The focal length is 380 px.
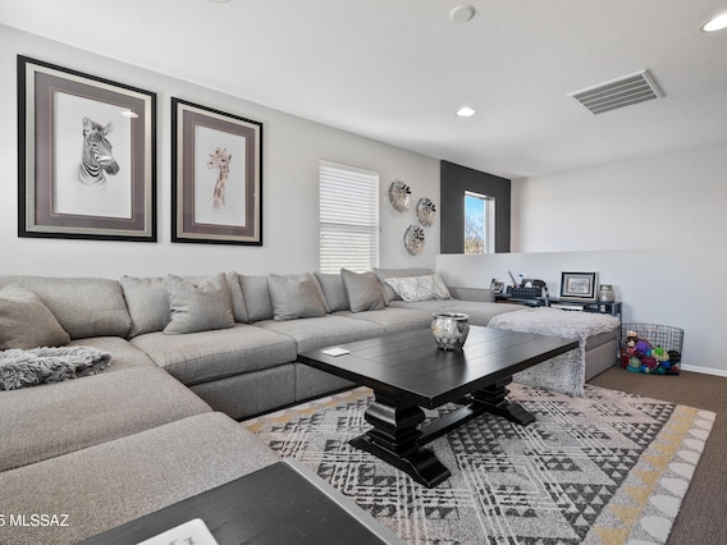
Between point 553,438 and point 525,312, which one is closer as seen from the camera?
point 553,438

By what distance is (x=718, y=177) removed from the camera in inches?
175

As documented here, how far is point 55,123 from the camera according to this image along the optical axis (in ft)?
8.45

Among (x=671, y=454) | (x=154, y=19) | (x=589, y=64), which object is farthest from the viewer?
(x=589, y=64)

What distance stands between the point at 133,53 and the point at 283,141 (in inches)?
53.2

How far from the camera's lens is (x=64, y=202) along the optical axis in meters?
2.63

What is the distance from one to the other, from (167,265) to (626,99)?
13.6 feet

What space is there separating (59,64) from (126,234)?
3.89 feet

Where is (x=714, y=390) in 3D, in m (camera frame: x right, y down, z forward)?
(2.68, 0.90, 2.86)

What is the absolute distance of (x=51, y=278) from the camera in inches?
94.9

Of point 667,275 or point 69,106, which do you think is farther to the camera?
point 667,275

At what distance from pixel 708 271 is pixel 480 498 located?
3.35 metres

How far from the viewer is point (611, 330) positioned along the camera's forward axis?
10.7 ft

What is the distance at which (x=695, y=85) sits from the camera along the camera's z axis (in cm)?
301

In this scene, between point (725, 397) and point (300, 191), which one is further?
point (300, 191)

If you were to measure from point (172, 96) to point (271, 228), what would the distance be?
1328 millimetres

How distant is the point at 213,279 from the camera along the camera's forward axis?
288 cm

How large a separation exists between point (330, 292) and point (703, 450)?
2.79 m

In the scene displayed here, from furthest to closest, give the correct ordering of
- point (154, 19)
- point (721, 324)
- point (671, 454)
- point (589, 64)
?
point (721, 324) → point (589, 64) → point (154, 19) → point (671, 454)

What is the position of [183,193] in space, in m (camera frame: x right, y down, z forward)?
(-1.47, -0.64, 3.12)

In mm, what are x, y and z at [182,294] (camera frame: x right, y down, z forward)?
(-1236, 153, 2607)

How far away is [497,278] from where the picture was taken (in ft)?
15.9

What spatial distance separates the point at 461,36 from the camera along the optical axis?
2.43m
